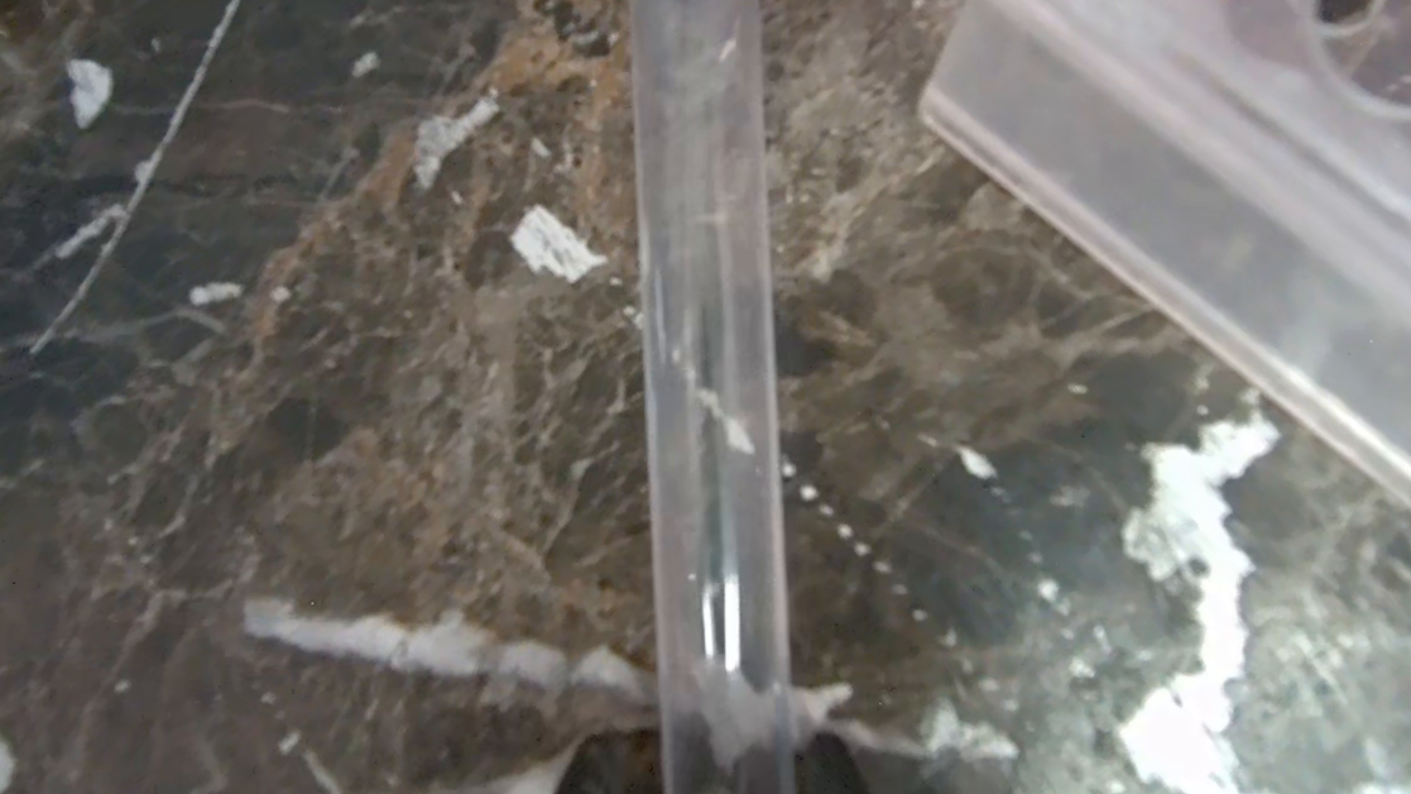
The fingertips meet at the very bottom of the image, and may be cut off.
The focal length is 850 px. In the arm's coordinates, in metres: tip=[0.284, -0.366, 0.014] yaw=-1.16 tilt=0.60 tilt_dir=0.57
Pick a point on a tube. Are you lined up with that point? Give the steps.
Tube: pixel (714, 492)
Where the gripper would land if it went straight down: (698, 781)
Error right in the picture ≈ 0.002 m
Error up in the picture ≈ 0.031 m
Picture right, in the arm's axes = (cos(yaw), sin(yaw)) = (cos(-1.16), sin(-1.16)) = (0.399, -0.917)
Picture up, in the arm's axes = (-sin(yaw), cos(yaw)) = (0.917, 0.399)
Move = error right × picture right + error up × picture up = 0.002 × (0.399, -0.917) + 0.031 × (0.917, 0.399) = (0.029, 0.011) m
New position = tip + move = (0.284, -0.366) + (0.029, 0.011) = (0.313, -0.355) m
Length of the move = √(0.029² + 0.011²) = 0.031 m
Lined up (within 0.02 m)? 0.031 ≥ 0.02, so no
